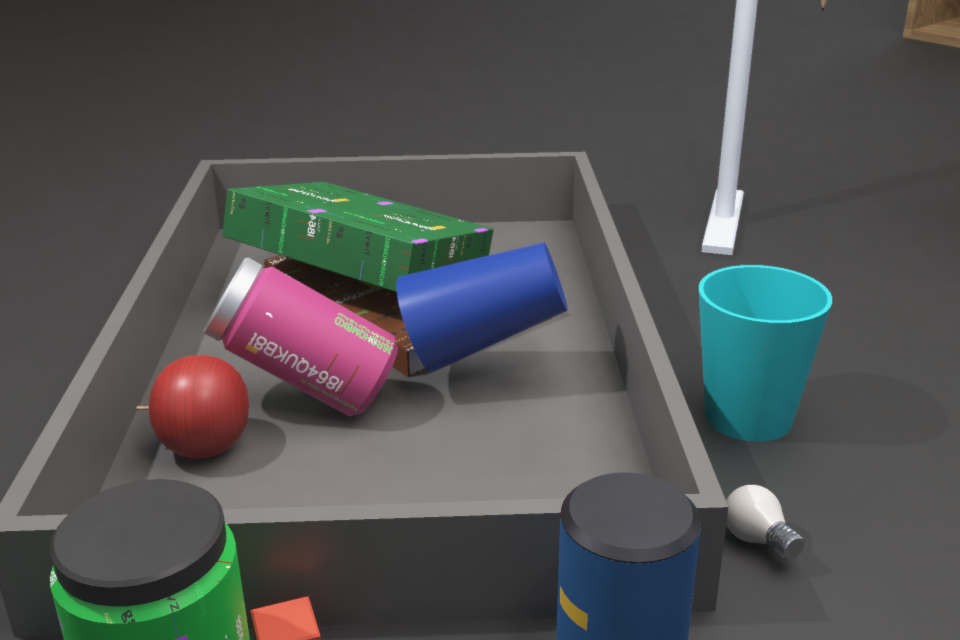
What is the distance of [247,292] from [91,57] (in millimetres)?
1253

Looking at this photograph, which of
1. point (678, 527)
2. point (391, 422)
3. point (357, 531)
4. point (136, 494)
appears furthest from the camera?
point (391, 422)

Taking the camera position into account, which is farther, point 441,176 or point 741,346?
point 441,176

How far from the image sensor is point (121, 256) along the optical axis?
1.06 metres

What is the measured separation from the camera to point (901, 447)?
75.2cm

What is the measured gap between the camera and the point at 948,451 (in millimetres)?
747

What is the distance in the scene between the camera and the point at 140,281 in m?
0.83

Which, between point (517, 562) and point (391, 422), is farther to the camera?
point (391, 422)

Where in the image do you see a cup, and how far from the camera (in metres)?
[478,303], 0.765 metres

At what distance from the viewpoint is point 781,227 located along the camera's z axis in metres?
1.11

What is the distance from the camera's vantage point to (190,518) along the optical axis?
50.3cm

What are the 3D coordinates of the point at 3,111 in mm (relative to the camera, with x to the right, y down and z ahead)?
(-687, -301, 1518)

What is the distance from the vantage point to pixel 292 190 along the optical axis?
0.95m

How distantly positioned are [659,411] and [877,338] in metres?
0.30

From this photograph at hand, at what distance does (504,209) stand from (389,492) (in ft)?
1.58

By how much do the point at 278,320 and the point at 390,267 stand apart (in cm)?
12.9

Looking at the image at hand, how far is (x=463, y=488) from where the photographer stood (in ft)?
2.33

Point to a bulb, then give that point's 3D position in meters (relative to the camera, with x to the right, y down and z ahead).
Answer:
[761, 521], at (0.171, 0.122, 0.640)

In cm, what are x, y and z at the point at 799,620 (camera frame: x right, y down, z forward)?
(18.2, 17.2, 60.1)
